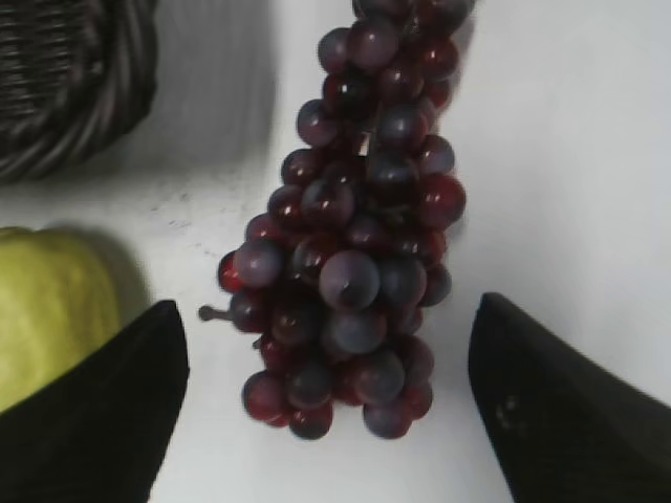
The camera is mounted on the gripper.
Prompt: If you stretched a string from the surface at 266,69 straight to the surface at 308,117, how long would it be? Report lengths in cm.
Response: 4.1 cm

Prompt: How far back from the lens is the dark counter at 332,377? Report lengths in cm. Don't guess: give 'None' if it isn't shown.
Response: None

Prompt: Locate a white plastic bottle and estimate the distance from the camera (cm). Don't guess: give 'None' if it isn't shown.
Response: None

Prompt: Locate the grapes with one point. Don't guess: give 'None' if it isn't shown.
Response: 356,241

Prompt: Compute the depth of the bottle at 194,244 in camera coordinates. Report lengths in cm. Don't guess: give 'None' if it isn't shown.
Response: None

